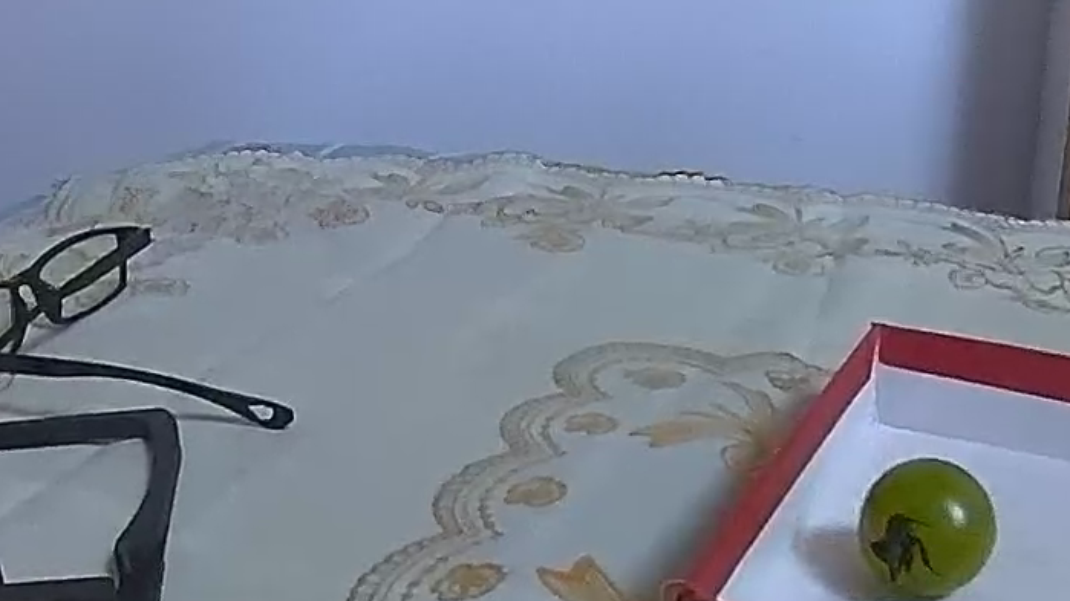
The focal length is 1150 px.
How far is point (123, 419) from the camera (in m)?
0.349
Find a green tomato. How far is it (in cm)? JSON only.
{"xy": [925, 529], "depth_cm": 27.0}
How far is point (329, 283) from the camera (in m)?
0.504
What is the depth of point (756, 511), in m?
0.268
